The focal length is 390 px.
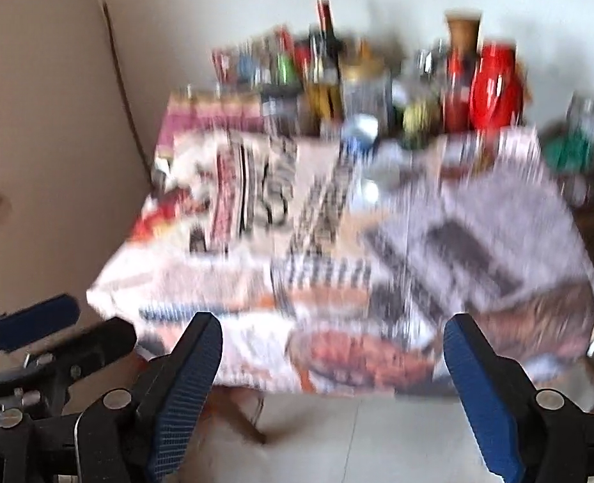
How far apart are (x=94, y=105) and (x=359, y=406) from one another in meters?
1.172

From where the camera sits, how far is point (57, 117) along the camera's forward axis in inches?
35.35

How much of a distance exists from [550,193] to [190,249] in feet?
1.908

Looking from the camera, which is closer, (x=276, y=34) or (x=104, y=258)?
(x=276, y=34)

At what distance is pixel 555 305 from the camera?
374 millimetres

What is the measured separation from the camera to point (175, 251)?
2.068 ft

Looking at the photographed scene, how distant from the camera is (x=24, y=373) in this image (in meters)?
0.107

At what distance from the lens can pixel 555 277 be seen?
402 mm

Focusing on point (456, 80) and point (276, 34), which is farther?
point (276, 34)

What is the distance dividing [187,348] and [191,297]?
461 mm

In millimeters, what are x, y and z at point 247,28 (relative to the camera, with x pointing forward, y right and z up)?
(929, -140, 560)

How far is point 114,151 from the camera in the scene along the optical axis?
1.122 m

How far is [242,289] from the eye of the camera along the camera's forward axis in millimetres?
530

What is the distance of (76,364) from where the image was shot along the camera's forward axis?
127 millimetres

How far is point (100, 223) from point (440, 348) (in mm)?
1025

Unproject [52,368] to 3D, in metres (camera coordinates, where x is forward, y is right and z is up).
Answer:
(0.117, -0.089, -0.046)

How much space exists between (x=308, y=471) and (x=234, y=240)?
2.319 feet

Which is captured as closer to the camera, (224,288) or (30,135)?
(224,288)

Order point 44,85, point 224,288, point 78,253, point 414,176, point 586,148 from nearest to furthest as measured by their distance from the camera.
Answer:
1. point 224,288
2. point 414,176
3. point 586,148
4. point 44,85
5. point 78,253

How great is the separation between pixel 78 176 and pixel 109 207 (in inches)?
6.15

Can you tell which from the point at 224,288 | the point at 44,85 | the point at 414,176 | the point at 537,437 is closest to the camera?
the point at 537,437

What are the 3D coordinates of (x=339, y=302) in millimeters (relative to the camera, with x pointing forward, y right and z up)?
(472, 51, -74)

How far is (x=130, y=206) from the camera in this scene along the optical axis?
1210 millimetres
